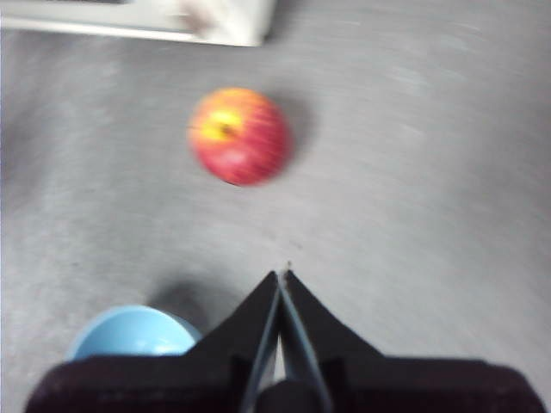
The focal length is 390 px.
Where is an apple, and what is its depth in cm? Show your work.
Location: (238, 135)
Edge pixels: (216, 177), (264, 96)
Size in the image = sqrt((264 - 216)^2 + (177 - 96)^2) = 94 px
True size: about 7.1 cm
Depth = focal length * true size / size in the image = 390 * 7.1 / 94 = 29.5 cm
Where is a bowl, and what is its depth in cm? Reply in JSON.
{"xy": [132, 334], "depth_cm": 32.2}
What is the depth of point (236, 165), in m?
0.285
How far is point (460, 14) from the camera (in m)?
0.317
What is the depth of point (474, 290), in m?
0.276
